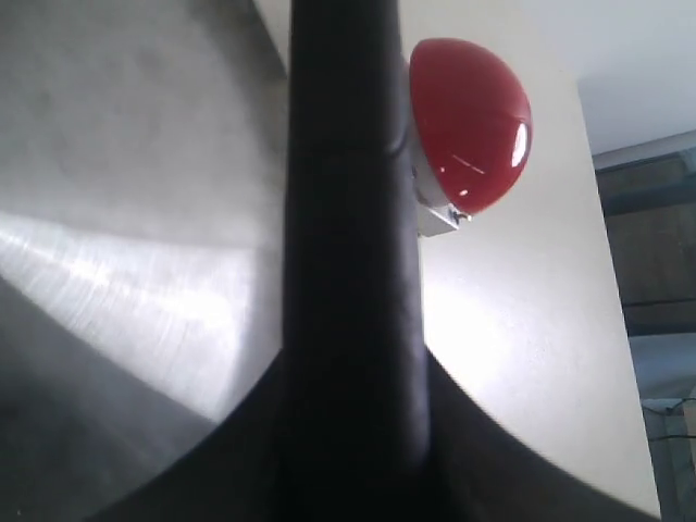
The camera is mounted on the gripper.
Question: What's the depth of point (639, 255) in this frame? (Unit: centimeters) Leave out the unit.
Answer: 206.1

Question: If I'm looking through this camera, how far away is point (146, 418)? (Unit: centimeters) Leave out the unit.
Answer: 14.9

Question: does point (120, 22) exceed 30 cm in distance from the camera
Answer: No.

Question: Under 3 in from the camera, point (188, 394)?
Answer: No.

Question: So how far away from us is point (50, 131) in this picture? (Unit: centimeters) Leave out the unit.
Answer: 14.2

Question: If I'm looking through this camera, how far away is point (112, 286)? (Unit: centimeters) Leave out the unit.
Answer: 14.8

